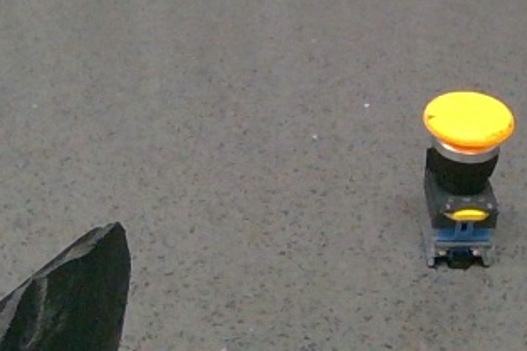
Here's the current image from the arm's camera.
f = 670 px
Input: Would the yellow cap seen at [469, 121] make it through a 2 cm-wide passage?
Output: no
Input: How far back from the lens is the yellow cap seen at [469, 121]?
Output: The camera is 28.2 cm from the yellow cap seen at [469, 121].
